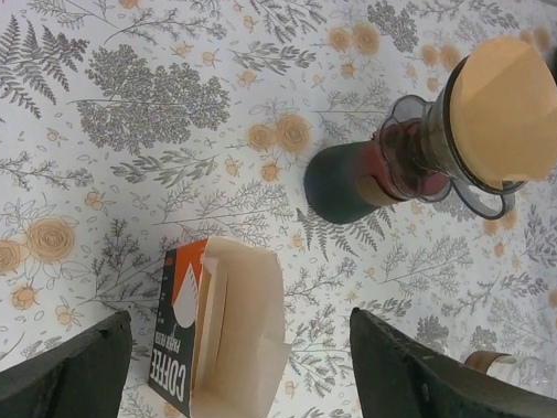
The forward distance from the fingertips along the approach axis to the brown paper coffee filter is 19.6 cm.
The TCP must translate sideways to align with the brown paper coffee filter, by 18.7 cm right.
